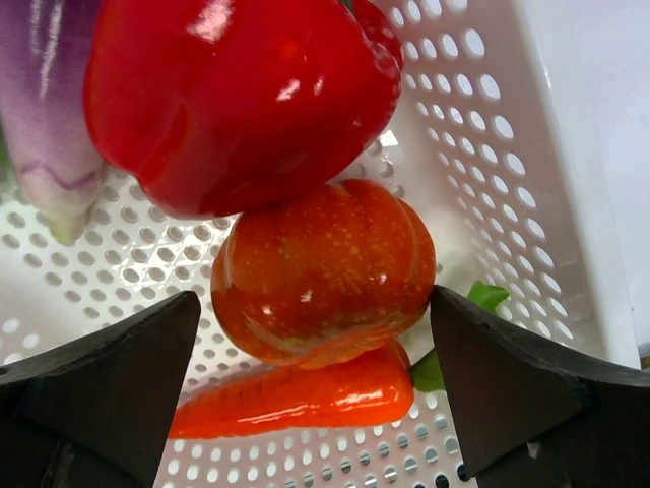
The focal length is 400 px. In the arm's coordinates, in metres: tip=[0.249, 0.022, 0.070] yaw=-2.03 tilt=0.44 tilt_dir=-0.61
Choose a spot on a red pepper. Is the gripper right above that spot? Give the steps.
Red pepper: at (234, 104)
Spot straight below the gripper: (313, 298)
Offset right in the image ≈ -0.018 m
Offset up in the image ≈ 0.072 m
Image right, in the arm's axes = (cos(yaw), sin(yaw)) = (cos(-2.03), sin(-2.03)) = (-0.443, -0.896)
Image up, in the arm's axes = (-sin(yaw), cos(yaw)) = (0.896, -0.443)
Move = offset right * image right + offset up * image up = -0.018 * (-0.443, -0.896) + 0.072 * (0.896, -0.443) = (0.072, -0.016) m
Goal = tip + move = (0.249, 0.022) + (0.072, -0.016) = (0.321, 0.006) m
Distance to move = sqrt(0.072^2 + (-0.016)^2) = 0.074 m
Lined up (within 0.02 m)? 0.074 >= 0.02, so no
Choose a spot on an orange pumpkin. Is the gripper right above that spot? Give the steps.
Orange pumpkin: at (323, 273)
Spot straight below the gripper: (313, 298)
Offset right in the image ≈ 0.003 m
Offset up in the image ≈ 0.024 m
Image right, in the arm's axes = (cos(yaw), sin(yaw)) = (cos(-2.03), sin(-2.03)) = (-0.443, -0.896)
Image up, in the arm's axes = (-sin(yaw), cos(yaw)) = (0.896, -0.443)
Move = offset right * image right + offset up * image up = 0.003 * (-0.443, -0.896) + 0.024 * (0.896, -0.443) = (0.020, -0.013) m
Goal = tip + move = (0.249, 0.022) + (0.020, -0.013) = (0.269, 0.009) m
Distance to move = sqrt(0.020^2 + (-0.013)^2) = 0.024 m
Lined up (within 0.02 m)? 0.024 >= 0.02, so no
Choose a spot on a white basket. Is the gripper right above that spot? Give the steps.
White basket: at (489, 146)
Spot straight below the gripper: (313, 298)
Offset right in the image ≈ 0.053 m
Offset up in the image ≈ 0.057 m
Image right, in the arm's axes = (cos(yaw), sin(yaw)) = (cos(-2.03), sin(-2.03)) = (-0.443, -0.896)
Image up, in the arm's axes = (-sin(yaw), cos(yaw)) = (0.896, -0.443)
Move = offset right * image right + offset up * image up = 0.053 * (-0.443, -0.896) + 0.057 * (0.896, -0.443) = (0.028, -0.073) m
Goal = tip + move = (0.249, 0.022) + (0.028, -0.073) = (0.277, -0.051) m
Distance to move = sqrt(0.028^2 + (-0.073)^2) = 0.078 m
Lined up (within 0.02 m)? 0.078 >= 0.02, so no
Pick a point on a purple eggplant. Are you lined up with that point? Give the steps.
Purple eggplant: at (46, 35)
Spot straight below the gripper: (313, 298)
Offset right in the image ≈ -0.070 m
Offset up in the image ≈ 0.088 m
Image right, in the arm's axes = (cos(yaw), sin(yaw)) = (cos(-2.03), sin(-2.03)) = (-0.443, -0.896)
Image up, in the arm's axes = (-sin(yaw), cos(yaw)) = (0.896, -0.443)
Move = offset right * image right + offset up * image up = -0.070 * (-0.443, -0.896) + 0.088 * (0.896, -0.443) = (0.110, 0.024) m
Goal = tip + move = (0.249, 0.022) + (0.110, 0.024) = (0.359, 0.046) m
Distance to move = sqrt(0.110^2 + 0.024^2) = 0.113 m
Lined up (within 0.02 m)? 0.113 >= 0.02, so no
